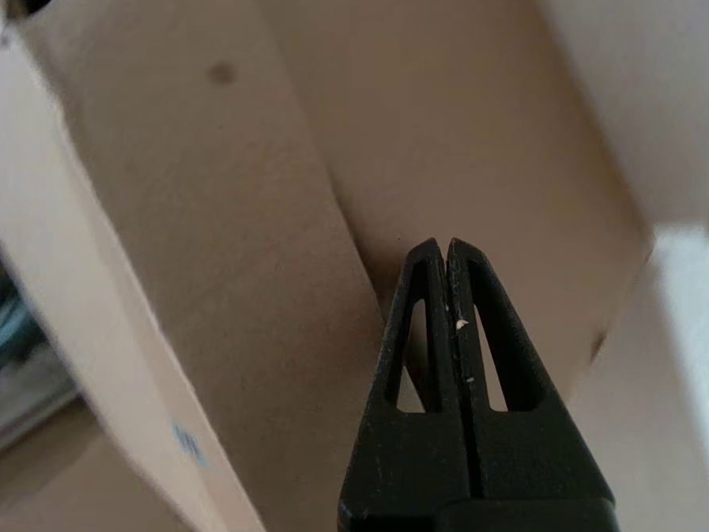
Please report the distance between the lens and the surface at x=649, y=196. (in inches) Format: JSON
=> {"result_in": 7.9}
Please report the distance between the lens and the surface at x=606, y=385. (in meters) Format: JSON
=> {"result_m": 0.266}
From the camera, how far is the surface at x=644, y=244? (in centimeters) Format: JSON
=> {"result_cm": 20.8}
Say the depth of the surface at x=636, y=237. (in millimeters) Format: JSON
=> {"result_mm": 205}
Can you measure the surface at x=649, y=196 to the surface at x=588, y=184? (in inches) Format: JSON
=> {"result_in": 1.3}
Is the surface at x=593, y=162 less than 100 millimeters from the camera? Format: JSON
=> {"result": false}
